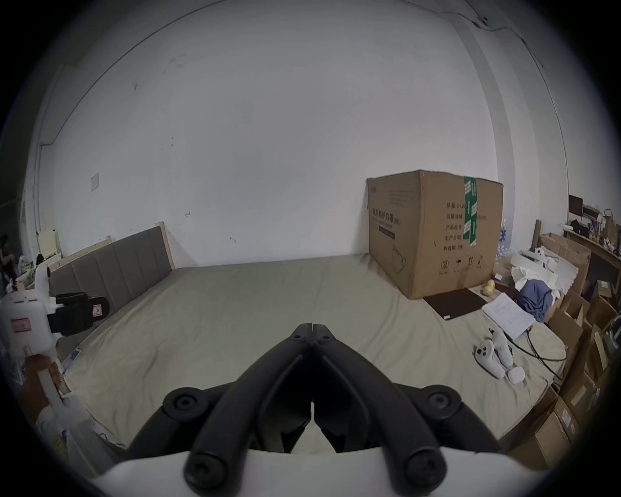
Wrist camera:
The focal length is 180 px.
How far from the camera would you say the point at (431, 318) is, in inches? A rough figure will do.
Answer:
21 in
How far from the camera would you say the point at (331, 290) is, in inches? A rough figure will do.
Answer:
31 in
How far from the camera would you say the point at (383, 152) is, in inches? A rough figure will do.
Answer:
41 in
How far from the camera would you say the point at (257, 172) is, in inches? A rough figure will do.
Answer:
42 in
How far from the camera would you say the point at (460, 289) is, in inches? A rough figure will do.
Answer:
26 in
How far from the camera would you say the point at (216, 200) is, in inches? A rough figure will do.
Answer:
44 in
